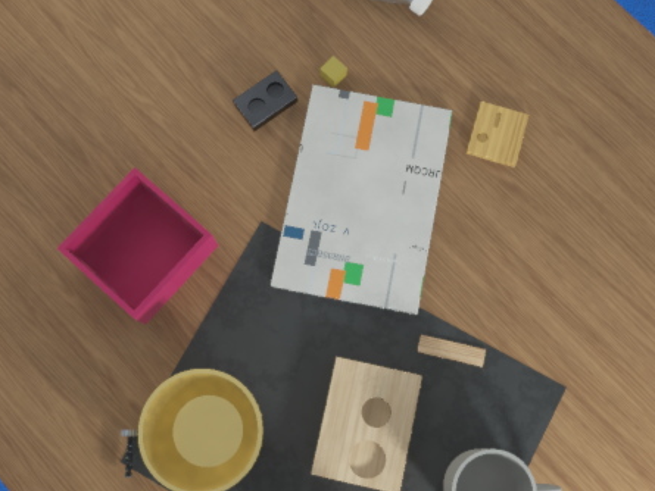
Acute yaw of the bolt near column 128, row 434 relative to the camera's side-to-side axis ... 90°
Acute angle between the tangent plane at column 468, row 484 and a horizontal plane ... 0°
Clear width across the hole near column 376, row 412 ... 31 mm
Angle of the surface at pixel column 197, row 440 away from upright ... 90°
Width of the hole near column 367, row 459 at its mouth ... 38 mm
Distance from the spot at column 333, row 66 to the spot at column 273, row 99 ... 77 mm
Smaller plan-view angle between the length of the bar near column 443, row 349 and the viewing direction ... 79°
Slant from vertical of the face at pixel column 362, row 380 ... 90°
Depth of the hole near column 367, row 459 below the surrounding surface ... 8 mm
